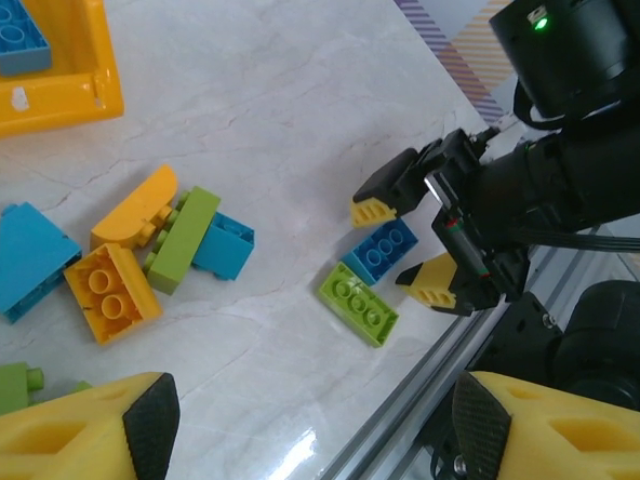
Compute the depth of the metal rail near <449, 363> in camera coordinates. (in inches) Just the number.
13.8
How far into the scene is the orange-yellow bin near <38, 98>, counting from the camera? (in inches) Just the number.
9.2
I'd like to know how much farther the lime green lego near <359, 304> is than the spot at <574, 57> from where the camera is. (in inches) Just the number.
5.4
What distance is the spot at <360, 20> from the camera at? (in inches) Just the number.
18.6
